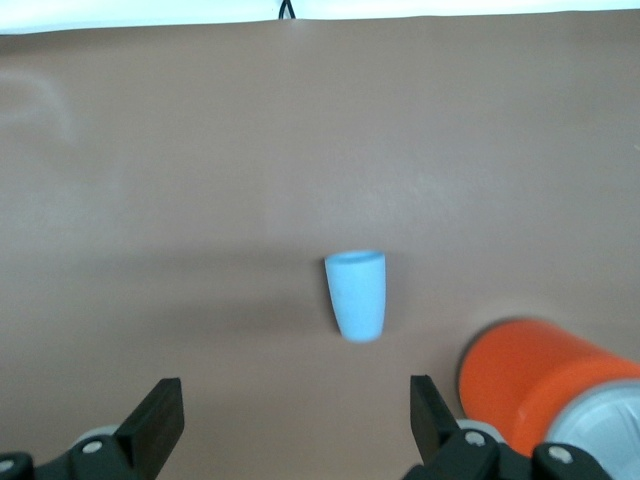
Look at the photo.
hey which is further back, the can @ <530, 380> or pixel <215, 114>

Pixel <215, 114> is deeper.

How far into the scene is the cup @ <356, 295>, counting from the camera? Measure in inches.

18.8 in.

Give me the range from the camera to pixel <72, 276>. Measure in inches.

Maybe 21.5 in.

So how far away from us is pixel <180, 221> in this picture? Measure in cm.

It's about 54.1 cm away.

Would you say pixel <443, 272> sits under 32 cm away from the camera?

no

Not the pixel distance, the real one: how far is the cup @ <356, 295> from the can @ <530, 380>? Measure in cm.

It's about 20.6 cm.

